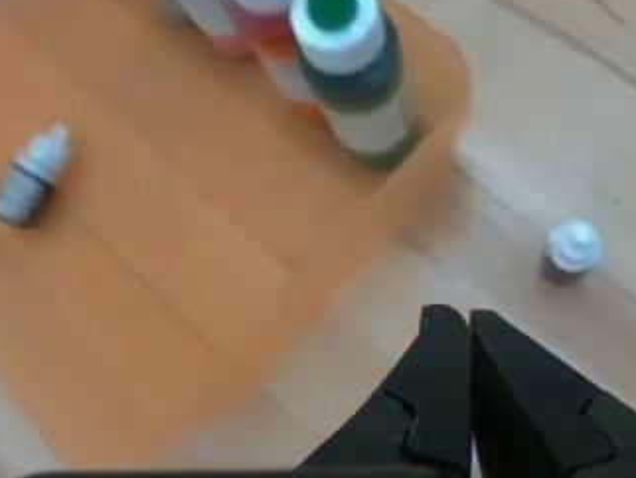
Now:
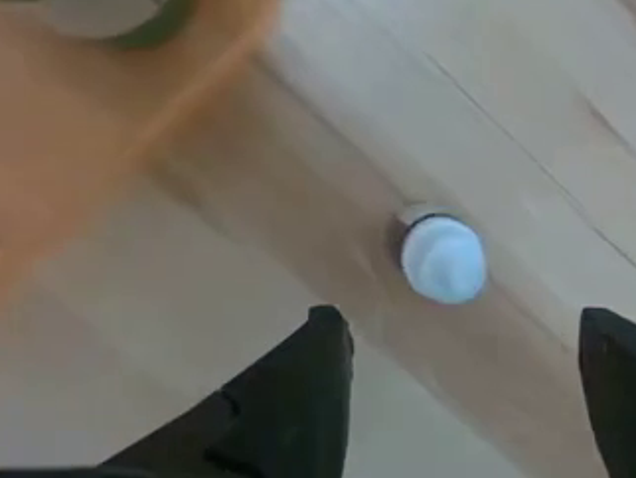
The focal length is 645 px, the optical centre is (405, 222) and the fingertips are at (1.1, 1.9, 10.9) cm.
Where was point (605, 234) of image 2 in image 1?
out of view
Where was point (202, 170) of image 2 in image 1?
[428, 233]
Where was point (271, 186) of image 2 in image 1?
[468, 239]
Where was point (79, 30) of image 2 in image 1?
[361, 147]
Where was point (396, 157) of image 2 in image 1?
[541, 215]
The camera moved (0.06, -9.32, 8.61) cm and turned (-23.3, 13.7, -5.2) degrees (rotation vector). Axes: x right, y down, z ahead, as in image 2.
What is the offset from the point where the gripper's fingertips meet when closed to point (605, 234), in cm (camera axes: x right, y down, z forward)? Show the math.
Match in image 1: out of view, so can't triangulate
Depth by eye ~ 18.3 cm
Right of the camera = (x - centre x) * depth / focal length = (605 - 405) * 18.3 / 645 = 5.7 cm
Down from the camera = (y - centre y) * depth / focal length = (234 - 222) * 18.3 / 645 = 0.3 cm
From the fingertips = (right, down, depth) - fingertips = (5.7, 0.3, 18.3) - (1.1, 1.9, 10.9) = (4.6, -1.6, 7.4) cm
Is that point where the fingertips would close? no
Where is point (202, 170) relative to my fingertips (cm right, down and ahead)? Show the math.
Match in image 1: (428, 233)
Lens distortion: small
Without the rotation = (428, 233) rotated by (23.3, -13.7, 5.2) degrees = (277, -52)
Parallax in y = -52 - 170 = -222 px
Pixels from centre = -52 - 222 = -274 px
Depth = (focal length * move down - pixels from centre * move ahead) / parallax = (645 * (-9.32) - (-274) * 8.61) / (-222) = (-6011.4 - (-2359.14)) / (-222) = -3652.26 / (-222) = 16.5 cm
Right of the camera = (x - centre x) * depth / focal length = (202 - 405) * 16.5 / 645 = -5.2 cm
Down from the camera = (y - centre y) * depth / focal length = (170 - 222) * 16.5 / 645 = -1.3 cm
From the fingertips = (right, down, depth) - fingertips = (-5.2, -1.3, 16.5) - (1.1, 1.9, 10.9) = (-6.3, -3.2, 5.6) cm
Is that point where the fingertips would close? no
